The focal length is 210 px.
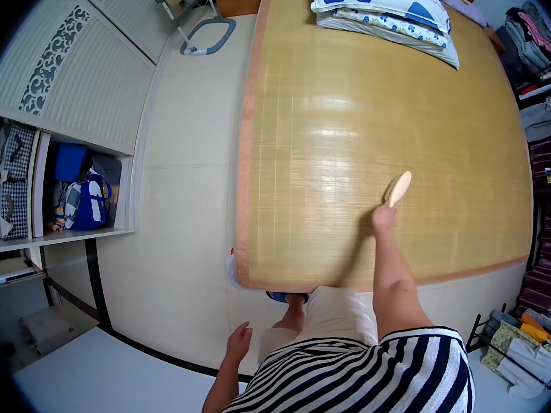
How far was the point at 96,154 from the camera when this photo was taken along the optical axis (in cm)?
90.5

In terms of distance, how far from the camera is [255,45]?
0.692m

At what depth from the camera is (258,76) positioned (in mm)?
698

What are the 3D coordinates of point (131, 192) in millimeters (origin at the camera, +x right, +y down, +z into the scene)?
(-972, -96, 1187)

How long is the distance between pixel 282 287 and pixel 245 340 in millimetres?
244

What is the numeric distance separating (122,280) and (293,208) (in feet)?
5.053

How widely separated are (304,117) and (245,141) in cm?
22.1

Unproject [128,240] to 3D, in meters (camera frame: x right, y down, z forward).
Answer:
(-1.063, 0.238, 1.246)

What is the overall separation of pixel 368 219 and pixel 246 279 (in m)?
0.470

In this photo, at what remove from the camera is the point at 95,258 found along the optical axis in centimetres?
128.2

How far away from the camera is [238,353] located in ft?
1.524

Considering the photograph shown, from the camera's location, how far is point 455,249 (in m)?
0.634

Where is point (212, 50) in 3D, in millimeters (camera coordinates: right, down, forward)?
(-492, -1163, 1215)

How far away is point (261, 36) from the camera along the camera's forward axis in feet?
2.259

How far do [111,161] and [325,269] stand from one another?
1.363m

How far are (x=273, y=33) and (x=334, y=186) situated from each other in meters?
0.698

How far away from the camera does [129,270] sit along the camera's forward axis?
1275 millimetres

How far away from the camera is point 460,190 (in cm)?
62.0
